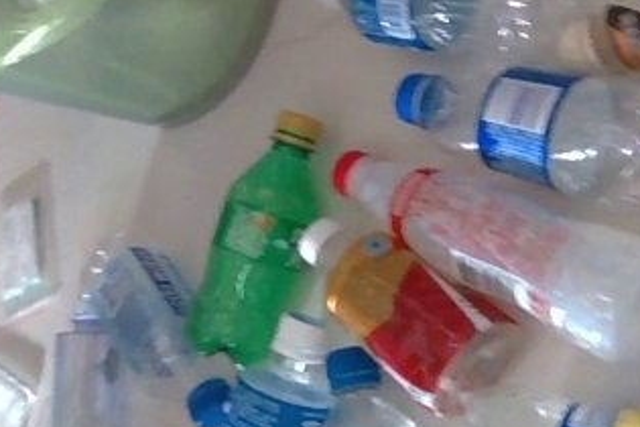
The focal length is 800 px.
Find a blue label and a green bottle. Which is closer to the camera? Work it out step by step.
Blue label: pixel (525, 98), depth ≈ 38.0 cm
Green bottle: pixel (252, 271), depth ≈ 48.7 cm
Comparison: 38.0 < 48.7
Answer: blue label
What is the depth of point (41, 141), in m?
0.78
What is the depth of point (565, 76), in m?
0.38
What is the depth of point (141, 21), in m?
0.51
